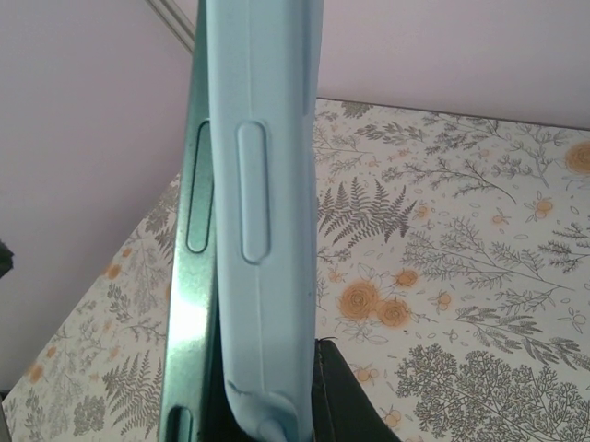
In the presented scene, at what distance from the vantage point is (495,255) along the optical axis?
0.378 meters

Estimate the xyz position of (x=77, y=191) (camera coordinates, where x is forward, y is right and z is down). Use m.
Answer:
(0.693, -0.383, -0.053)

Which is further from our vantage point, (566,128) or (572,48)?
(566,128)

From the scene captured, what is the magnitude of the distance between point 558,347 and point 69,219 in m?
0.730

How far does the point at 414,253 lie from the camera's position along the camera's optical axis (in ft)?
1.382

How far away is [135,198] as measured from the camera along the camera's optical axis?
0.768 metres

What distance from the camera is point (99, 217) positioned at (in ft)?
2.408

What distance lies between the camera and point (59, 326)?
2.453 ft

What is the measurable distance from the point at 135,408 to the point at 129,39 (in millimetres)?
585

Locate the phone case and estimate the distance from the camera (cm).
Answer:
(264, 230), 5.0 cm

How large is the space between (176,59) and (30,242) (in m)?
0.417

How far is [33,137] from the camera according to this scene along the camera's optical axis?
0.624m

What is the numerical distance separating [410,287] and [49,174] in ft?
1.982

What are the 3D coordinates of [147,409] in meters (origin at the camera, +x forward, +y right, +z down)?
(0.490, -0.186, 0.237)

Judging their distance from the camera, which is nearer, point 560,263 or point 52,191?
point 560,263

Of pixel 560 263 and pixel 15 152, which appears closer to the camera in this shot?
pixel 560 263

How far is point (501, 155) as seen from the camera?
43.0 centimetres

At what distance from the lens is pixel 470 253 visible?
39.0cm
